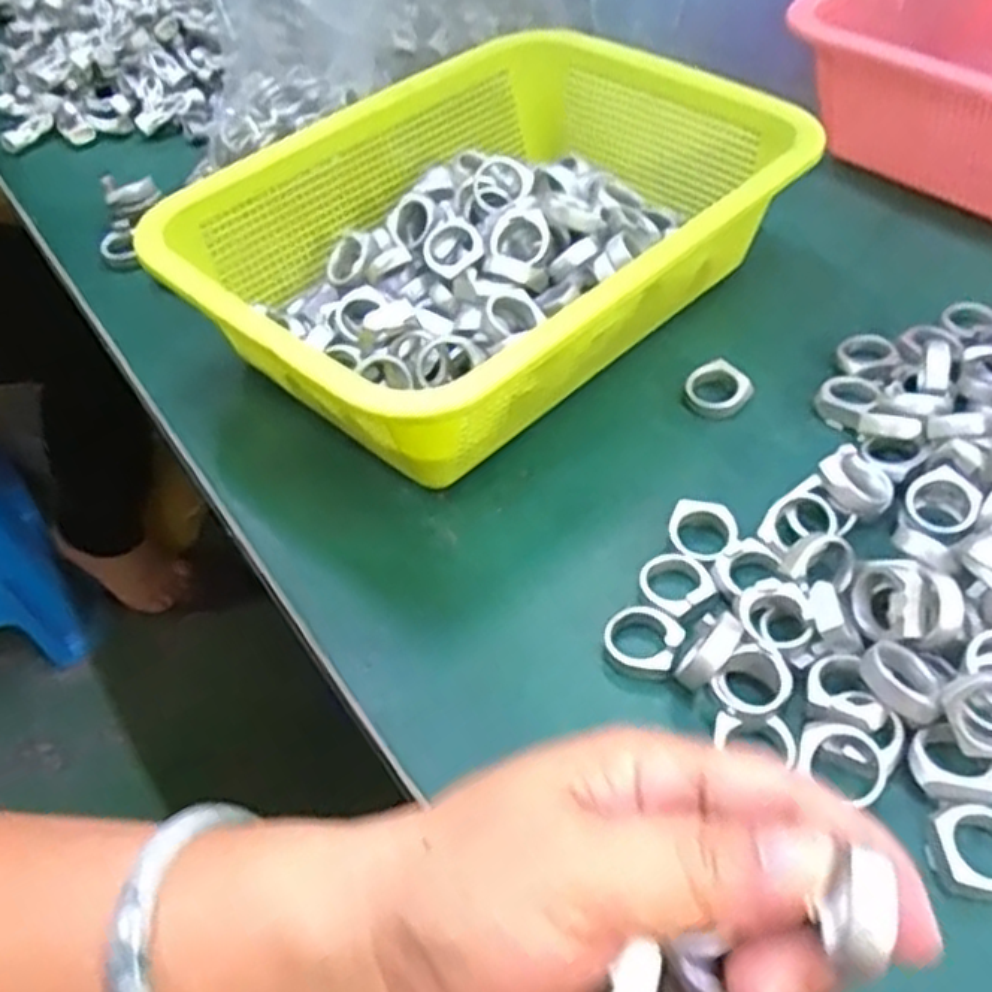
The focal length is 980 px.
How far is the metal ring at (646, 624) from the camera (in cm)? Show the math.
Edge pixels: (602, 640), (684, 640)
Real span ≈ 2.8 cm
Span in pixels = 684 − 602 = 82 px
Distance = focal length × real span ÷ span in pixels = 980 × 2.8 ÷ 82 = 33.5 cm
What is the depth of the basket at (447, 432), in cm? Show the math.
Edge pixels: (307, 408), (737, 82)
Real span ≈ 24.5 cm
Span in pixels = √((737 − 307)² + (408 − 82)²) = 540 px
Distance = focal length × real span ÷ span in pixels = 980 × 24.5 ÷ 540 = 44.5 cm
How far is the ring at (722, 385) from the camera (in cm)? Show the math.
Edge pixels: (692, 371), (741, 409)
Real span ≈ 2.7 cm
Span in pixels = √((741 − 692)² + (409 − 371)²) = 62 px
Distance = focal length × real span ÷ span in pixels = 980 × 2.7 ÷ 62 = 42.7 cm
